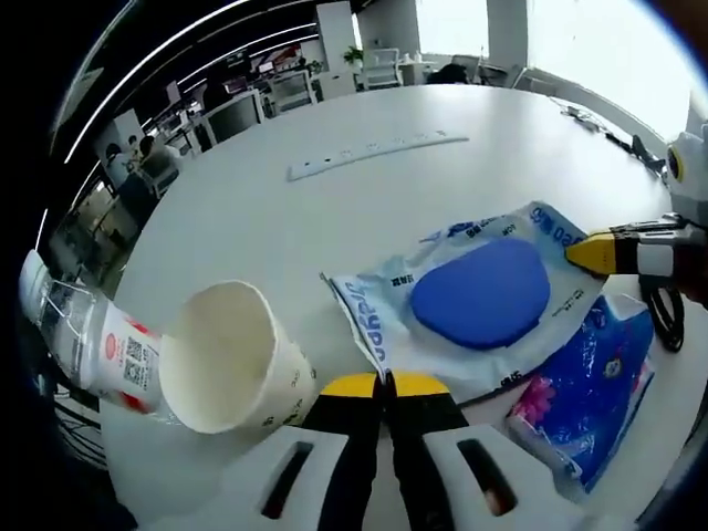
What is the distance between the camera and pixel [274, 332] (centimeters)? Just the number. 7.9
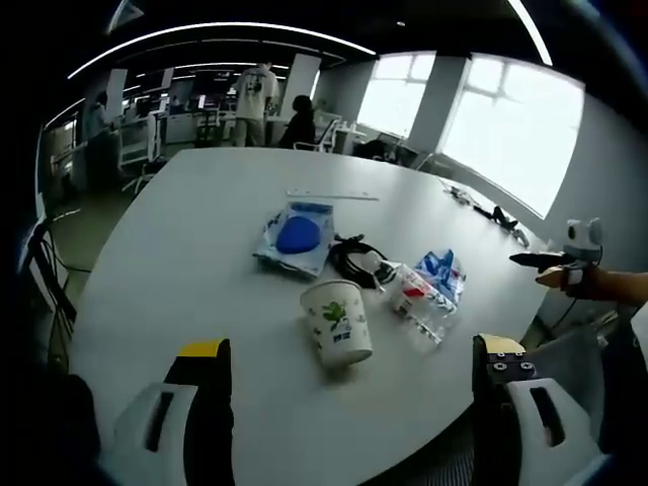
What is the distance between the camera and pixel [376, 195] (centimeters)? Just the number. 70.1
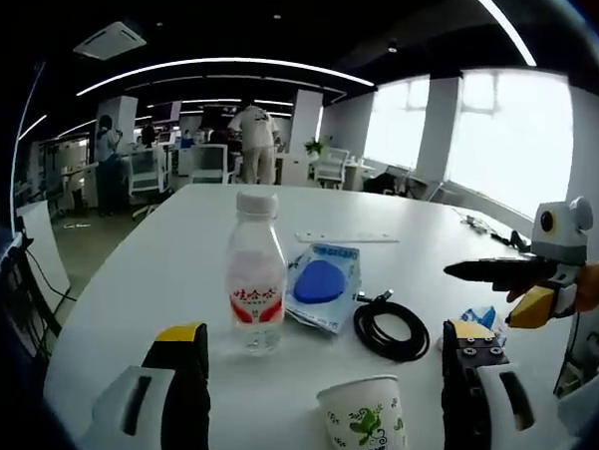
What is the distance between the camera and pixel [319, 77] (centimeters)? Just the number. 417.2
